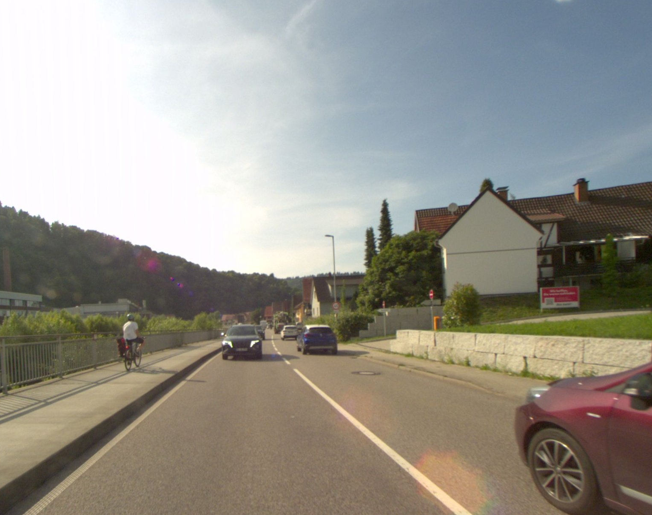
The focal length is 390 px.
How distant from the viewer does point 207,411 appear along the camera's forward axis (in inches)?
273

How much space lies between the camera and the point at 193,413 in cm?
674

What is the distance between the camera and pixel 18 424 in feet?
16.1

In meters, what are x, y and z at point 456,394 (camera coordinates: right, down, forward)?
(3.01, 3.28, 9.63)

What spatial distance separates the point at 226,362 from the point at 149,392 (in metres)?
8.90

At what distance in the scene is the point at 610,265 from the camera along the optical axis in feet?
95.1

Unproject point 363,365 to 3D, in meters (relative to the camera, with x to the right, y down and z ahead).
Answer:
(1.44, 4.43, 15.95)

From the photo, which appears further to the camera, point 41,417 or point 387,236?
point 387,236

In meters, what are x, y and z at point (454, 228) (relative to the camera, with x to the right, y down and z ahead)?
(8.55, -1.76, 30.75)

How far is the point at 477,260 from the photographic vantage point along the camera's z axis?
30.6 m

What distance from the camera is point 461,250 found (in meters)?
30.7

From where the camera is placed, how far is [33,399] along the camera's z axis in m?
6.71

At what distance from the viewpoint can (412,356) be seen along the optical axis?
54.7ft

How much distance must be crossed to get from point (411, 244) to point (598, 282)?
13.3 m

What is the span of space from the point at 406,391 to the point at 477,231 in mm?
23019

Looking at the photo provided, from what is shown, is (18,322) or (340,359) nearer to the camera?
(340,359)

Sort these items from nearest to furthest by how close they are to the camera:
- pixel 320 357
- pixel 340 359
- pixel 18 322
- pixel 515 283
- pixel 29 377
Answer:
pixel 29 377, pixel 340 359, pixel 320 357, pixel 515 283, pixel 18 322

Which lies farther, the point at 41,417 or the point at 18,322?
the point at 18,322

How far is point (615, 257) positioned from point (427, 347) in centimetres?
1947

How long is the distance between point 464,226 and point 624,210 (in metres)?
13.5

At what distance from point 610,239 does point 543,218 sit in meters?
6.56

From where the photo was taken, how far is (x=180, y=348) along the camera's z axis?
23518mm

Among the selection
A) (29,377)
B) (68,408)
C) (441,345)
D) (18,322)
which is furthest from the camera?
(18,322)
